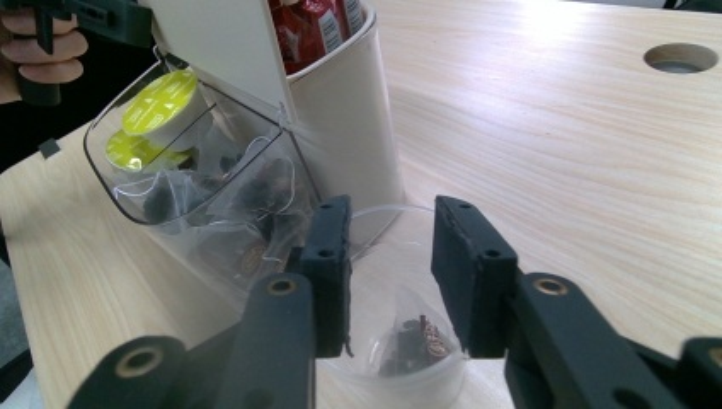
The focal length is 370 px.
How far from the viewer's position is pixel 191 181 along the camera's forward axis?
7.96 inches

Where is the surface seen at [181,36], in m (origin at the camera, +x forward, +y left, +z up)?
(0.202, 0.098, 0.092)

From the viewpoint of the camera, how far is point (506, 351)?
0.263 ft

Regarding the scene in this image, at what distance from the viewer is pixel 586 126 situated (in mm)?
285

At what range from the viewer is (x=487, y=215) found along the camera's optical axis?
0.827ft

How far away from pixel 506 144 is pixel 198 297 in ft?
0.848

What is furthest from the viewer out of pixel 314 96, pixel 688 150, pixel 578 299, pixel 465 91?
pixel 465 91

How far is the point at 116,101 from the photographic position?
247mm

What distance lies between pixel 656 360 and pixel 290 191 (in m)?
0.151

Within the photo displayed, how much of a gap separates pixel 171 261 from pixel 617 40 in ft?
1.467

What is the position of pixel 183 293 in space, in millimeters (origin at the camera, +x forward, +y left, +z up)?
(266, 128, -65)

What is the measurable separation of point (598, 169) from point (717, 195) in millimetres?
64

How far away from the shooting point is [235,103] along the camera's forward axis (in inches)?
7.80

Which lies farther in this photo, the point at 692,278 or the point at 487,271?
the point at 692,278

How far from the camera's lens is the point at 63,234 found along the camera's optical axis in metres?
0.346

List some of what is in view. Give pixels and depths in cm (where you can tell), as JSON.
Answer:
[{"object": "white organizer", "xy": [349, 109], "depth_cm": 18.2}, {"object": "small clear cup", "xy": [401, 339]}]

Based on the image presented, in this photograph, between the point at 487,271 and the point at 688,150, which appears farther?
the point at 688,150

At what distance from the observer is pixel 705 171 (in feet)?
0.776
